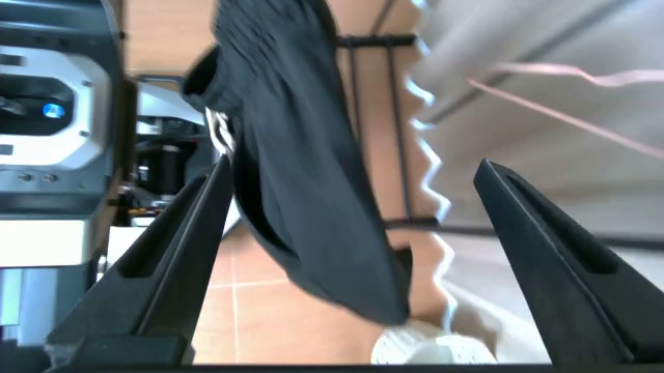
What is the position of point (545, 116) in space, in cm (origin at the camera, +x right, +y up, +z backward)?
(52.7, 17.9, -79.2)

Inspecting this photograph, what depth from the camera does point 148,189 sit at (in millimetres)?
1022

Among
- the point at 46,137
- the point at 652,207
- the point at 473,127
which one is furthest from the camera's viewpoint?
the point at 473,127

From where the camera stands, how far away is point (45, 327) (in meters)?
0.387

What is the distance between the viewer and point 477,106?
3.202 feet

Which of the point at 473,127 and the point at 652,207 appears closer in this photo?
the point at 652,207

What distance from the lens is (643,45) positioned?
53.3 cm

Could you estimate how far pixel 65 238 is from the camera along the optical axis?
40.0 centimetres

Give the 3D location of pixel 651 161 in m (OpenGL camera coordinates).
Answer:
(0.548, 0.050, -0.550)

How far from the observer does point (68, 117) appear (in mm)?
414

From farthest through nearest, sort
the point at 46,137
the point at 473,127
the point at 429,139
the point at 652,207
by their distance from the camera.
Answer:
the point at 429,139 > the point at 473,127 > the point at 652,207 > the point at 46,137

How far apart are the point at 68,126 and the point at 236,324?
1015 millimetres

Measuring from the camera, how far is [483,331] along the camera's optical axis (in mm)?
1104

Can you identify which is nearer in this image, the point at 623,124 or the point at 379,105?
the point at 623,124

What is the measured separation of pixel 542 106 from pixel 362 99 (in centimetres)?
71.5

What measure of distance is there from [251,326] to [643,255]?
115.4 cm

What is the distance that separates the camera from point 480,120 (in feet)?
3.280

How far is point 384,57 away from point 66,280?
4.329ft

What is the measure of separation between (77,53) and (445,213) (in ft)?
4.113

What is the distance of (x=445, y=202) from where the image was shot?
1361 millimetres

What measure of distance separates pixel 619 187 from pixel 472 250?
0.606 metres

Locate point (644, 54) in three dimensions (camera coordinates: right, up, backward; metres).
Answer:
(0.528, 0.227, -0.540)

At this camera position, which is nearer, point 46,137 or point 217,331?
point 46,137
